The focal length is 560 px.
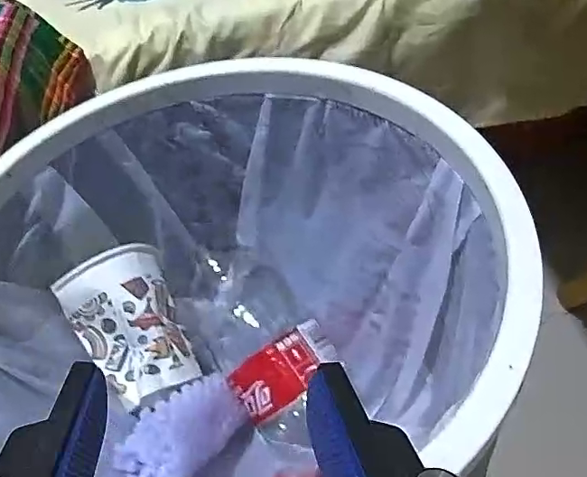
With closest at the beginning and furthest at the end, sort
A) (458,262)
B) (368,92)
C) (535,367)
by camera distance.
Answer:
(458,262), (368,92), (535,367)

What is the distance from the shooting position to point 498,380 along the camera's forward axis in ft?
0.470

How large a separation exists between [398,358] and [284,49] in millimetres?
365

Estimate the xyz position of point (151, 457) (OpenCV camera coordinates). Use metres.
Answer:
(-0.058, 0.094, 0.219)

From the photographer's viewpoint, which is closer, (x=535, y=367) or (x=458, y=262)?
(x=458, y=262)

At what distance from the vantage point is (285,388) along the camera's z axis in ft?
0.890

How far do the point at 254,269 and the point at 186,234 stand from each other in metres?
0.046

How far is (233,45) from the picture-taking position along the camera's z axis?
1.750 feet

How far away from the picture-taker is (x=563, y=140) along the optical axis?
1001mm

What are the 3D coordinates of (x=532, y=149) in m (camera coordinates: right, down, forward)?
(0.458, -0.165, 0.982)

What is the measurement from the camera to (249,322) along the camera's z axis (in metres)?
0.338

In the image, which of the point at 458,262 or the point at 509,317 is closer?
the point at 509,317

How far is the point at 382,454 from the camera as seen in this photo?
93 mm

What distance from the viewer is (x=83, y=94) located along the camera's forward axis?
0.496m

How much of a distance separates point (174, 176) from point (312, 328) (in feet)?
0.367

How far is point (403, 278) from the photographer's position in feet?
0.895

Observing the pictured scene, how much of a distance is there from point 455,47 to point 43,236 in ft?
1.560

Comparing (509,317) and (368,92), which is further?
(368,92)

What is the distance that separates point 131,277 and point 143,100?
3.63 inches

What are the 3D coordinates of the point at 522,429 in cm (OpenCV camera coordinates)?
(30.1, 23.8, 64.3)

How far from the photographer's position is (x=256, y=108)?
28.3 centimetres

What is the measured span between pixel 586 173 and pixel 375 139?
2.811 feet

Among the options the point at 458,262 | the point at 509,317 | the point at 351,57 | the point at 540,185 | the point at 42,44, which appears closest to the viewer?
the point at 509,317
